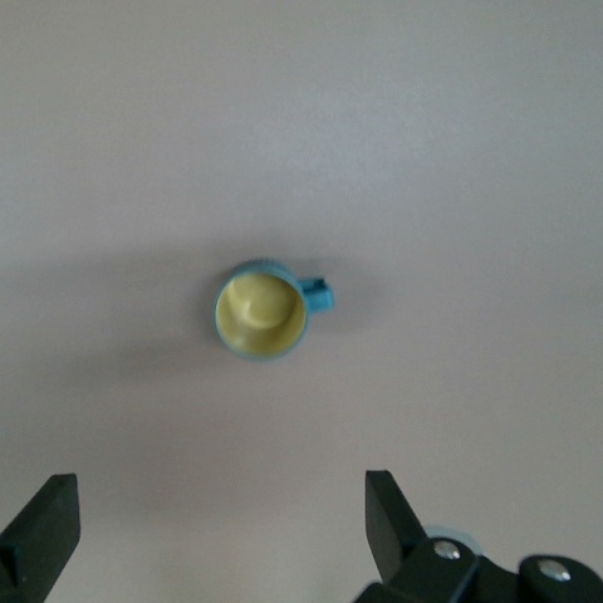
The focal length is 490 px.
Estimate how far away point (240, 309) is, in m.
0.506
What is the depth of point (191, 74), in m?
0.472
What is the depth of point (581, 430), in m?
0.536
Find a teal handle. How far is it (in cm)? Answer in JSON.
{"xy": [319, 295], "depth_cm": 47.5}
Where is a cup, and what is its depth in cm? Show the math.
Pixel: (264, 304)
Edges: (233, 271), (301, 339)
Apparent span = √((301 − 233)² + (339 − 271)²) = 96 px
Actual span ≈ 9.6 cm
Depth = focal length × actual span / apparent span = 490 × 9.6 / 96 = 49.0 cm
